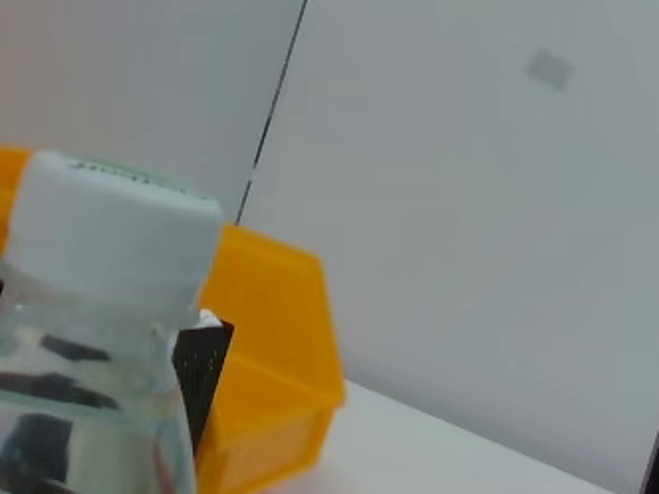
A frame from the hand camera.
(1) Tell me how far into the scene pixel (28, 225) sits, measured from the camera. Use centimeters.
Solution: Somewhere near 17.6 cm.
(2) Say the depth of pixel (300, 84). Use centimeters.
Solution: Roughly 93.6 cm from the viewpoint.
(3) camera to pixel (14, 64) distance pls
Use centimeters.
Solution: Somewhere near 64.3 cm.
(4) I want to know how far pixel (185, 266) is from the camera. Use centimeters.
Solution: 18.1 cm.
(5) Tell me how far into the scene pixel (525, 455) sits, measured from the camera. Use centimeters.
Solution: 87.1 cm, roughly.
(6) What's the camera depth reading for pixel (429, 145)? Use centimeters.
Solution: Around 90.7 cm.
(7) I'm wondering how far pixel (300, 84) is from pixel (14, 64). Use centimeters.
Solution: Just about 32.9 cm.
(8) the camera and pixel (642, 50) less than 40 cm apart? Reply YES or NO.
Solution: NO.
